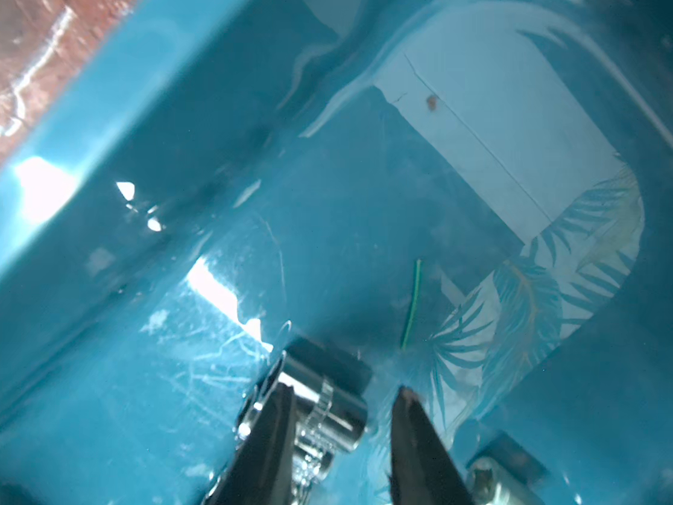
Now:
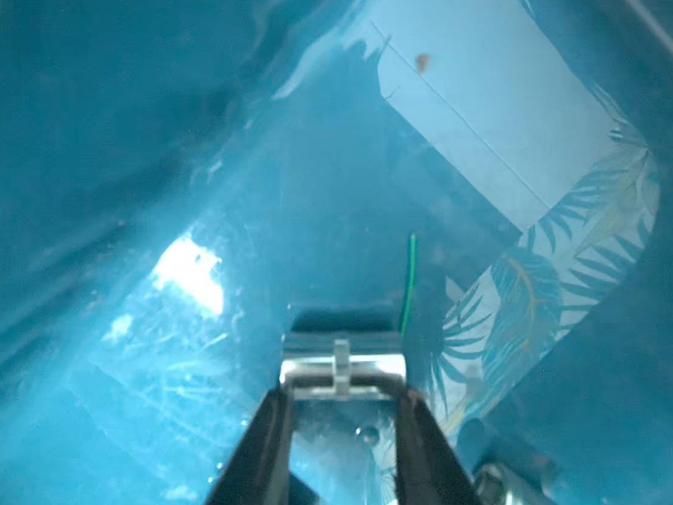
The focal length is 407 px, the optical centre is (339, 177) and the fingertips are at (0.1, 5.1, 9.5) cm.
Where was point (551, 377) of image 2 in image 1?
[543, 384]
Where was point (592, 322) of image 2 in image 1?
[584, 335]
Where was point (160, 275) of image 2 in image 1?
[194, 277]
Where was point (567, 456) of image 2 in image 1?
[549, 456]
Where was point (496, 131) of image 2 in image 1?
[507, 152]
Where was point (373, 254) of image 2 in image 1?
[382, 266]
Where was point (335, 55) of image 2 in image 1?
[357, 99]
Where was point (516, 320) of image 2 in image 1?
[516, 329]
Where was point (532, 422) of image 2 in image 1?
[520, 423]
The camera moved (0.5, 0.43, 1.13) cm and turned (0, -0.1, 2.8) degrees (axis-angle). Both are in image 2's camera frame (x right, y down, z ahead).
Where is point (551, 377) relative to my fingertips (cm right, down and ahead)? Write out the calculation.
In image 1: (543, 384)
Lens distortion: small
With the camera's turn undone = (543, 384) rotated by (0, 0.1, -2.8) degrees = (554, 374)
Parallax in x = 554 - 551 = 3 px, too small to triangulate
Estimated depth ≈ 9.8 cm
Right of the camera ≈ 5.1 cm
Down from the camera ≈ 4.5 cm
Offset = (right, down, depth) - fingertips = (5.1, 4.5, 9.8) - (0.1, 5.1, 9.5) = (5.0, -0.6, 0.3) cm
Between the fingers? no
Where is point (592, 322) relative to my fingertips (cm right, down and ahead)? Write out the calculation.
In image 1: (584, 335)
Lens distortion: small
With the camera's turn undone = (584, 335) rotated by (0, 0.1, -2.8) degrees = (592, 323)
Parallax in y = 323 - 322 = 1 px, too small to triangulate
Estimated depth ≈ 9.5 cm
Right of the camera ≈ 5.9 cm
Down from the camera ≈ 3.2 cm
Offset = (right, down, depth) - fingertips = (5.9, 3.2, 9.5) - (0.1, 5.1, 9.5) = (5.8, -1.9, 0.0) cm
Between the fingers? no
